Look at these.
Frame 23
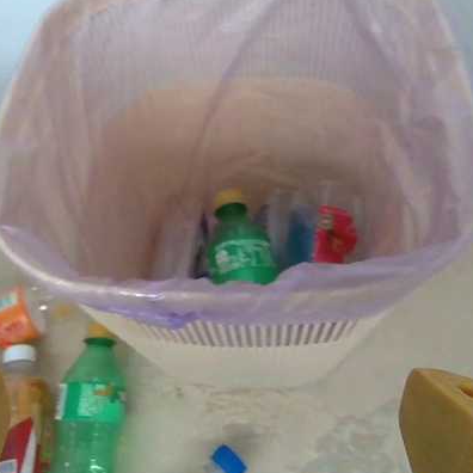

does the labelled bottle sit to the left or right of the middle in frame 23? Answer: left
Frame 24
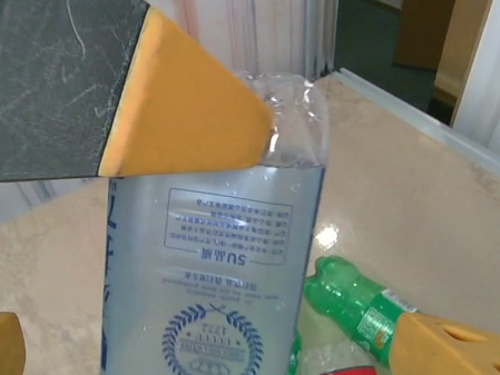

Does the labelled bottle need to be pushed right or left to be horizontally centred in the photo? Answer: left
